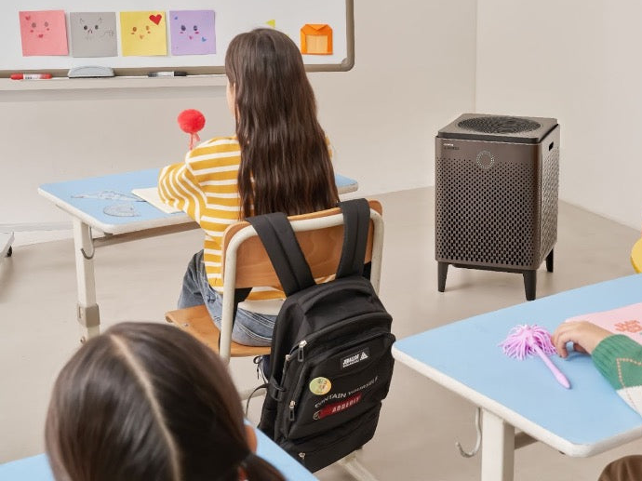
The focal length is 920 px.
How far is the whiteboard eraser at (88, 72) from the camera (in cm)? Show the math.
Edge pixels: (67, 72), (115, 72)
Actual size across the view ≈ 21.0 cm
Size in the image = 115 - 67 = 48 px
Distance = focal length × actual size / size in the image = 920 × 21.0 / 48 = 402.5 cm
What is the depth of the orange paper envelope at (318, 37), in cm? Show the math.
Edge pixels: (299, 39), (332, 39)
Actual size across the view ≈ 16.2 cm
Size in the image = 332 - 299 = 33 px
Distance = focal length × actual size / size in the image = 920 × 16.2 / 33 = 451.6 cm
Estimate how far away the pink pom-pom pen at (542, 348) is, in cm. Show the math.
Edge pixels: (501, 345), (571, 384)
Actual size across the view ≈ 13.6 cm
Size in the image = √((571 - 501)² + (384 - 345)²) = 80 px
Distance = focal length × actual size / size in the image = 920 × 13.6 / 80 = 156.4 cm
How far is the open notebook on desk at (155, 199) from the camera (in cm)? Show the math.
Edge pixels: (139, 188), (181, 212)
Actual size across the view ≈ 13.7 cm
Size in the image = √((181 - 139)² + (212 - 188)²) = 48 px
Distance = focal length × actual size / size in the image = 920 × 13.7 / 48 = 262.6 cm
